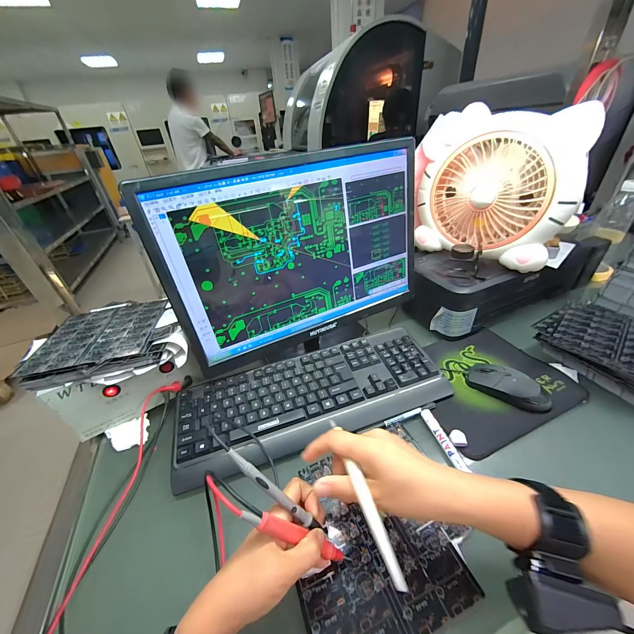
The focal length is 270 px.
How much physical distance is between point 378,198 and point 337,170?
0.091m

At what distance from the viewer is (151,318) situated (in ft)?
1.418

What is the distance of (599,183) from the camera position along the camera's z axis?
4.829 ft

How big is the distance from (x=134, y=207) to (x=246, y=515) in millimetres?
359

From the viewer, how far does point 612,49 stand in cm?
59.2

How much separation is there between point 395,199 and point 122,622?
66.7 cm

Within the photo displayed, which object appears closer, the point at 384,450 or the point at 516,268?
the point at 384,450

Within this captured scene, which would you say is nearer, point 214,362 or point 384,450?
point 384,450

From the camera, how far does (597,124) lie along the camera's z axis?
1.281 ft

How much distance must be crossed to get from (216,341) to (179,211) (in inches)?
7.78

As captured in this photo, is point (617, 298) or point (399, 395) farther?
point (617, 298)

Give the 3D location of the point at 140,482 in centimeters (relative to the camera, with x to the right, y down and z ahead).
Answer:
(-24.6, 23.1, 37.8)

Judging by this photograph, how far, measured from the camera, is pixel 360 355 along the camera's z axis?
495mm

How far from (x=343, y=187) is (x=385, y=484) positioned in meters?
0.401

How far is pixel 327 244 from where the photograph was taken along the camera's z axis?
456 mm

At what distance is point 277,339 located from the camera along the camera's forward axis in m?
0.485

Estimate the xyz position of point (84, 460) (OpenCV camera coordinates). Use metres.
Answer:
(-0.354, 0.219, 0.411)

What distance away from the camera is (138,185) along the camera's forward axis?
0.322 meters

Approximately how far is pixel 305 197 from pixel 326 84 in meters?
2.214

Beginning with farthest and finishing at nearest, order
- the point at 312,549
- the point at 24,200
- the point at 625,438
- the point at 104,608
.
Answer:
1. the point at 24,200
2. the point at 625,438
3. the point at 104,608
4. the point at 312,549

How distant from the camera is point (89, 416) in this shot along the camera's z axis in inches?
16.25

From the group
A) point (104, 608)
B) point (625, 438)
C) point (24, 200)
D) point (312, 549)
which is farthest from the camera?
point (24, 200)

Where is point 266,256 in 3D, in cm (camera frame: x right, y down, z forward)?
(-7.9, -9.3, 42.0)
